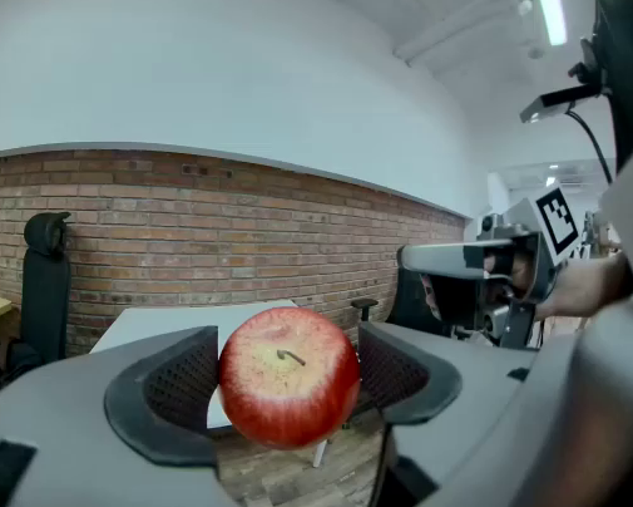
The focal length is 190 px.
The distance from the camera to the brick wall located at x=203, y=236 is 72.4 centimeters.
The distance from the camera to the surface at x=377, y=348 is 7.4 centimeters.
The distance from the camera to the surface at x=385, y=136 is 108.8 centimeters.
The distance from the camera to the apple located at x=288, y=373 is 6.9 centimeters.
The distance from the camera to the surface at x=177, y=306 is 68.6 centimeters.
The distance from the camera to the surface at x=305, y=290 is 104.1 centimeters.
